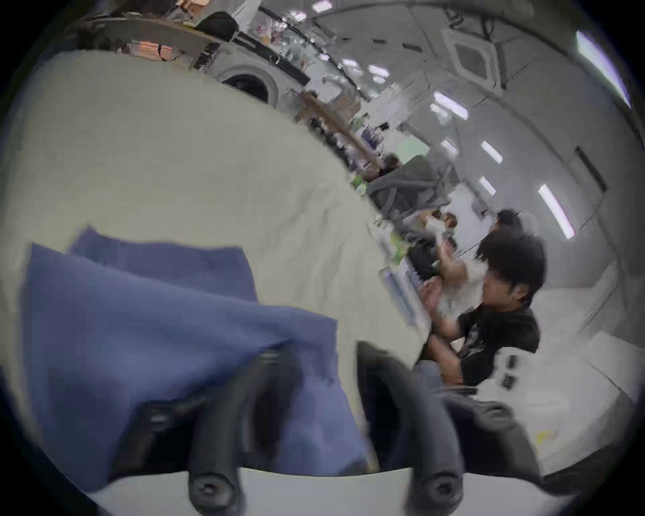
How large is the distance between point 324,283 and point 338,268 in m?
0.060

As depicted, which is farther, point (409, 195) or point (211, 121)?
point (409, 195)

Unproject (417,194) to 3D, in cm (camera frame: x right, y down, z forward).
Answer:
(61.3, -41.6, 110.3)

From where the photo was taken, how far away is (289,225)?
276mm

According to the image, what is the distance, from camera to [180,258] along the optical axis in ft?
0.416

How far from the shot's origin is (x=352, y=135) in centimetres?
138.5

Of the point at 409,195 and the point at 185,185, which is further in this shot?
the point at 409,195

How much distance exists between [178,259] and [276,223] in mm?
148

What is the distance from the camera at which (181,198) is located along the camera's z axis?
6.02 inches

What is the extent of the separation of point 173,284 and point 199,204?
0.097 m

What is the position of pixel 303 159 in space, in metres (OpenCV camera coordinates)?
(-0.060, -0.305, 0.537)

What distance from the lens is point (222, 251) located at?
0.161m

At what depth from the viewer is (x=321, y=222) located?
0.364m

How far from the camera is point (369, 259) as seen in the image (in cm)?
45.0

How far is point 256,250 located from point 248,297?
0.193 feet

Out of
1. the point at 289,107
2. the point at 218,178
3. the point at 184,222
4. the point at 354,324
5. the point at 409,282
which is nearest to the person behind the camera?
the point at 184,222

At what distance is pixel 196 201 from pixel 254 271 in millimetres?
100

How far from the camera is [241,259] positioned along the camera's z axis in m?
0.175

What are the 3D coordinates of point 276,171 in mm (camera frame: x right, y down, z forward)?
(-92, -173, 349)

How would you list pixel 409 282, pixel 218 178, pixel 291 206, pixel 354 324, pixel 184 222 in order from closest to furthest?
pixel 184 222 → pixel 218 178 → pixel 354 324 → pixel 291 206 → pixel 409 282

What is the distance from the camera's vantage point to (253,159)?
0.308 metres

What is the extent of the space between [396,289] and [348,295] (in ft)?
0.794

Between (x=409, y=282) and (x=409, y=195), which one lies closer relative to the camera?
(x=409, y=282)
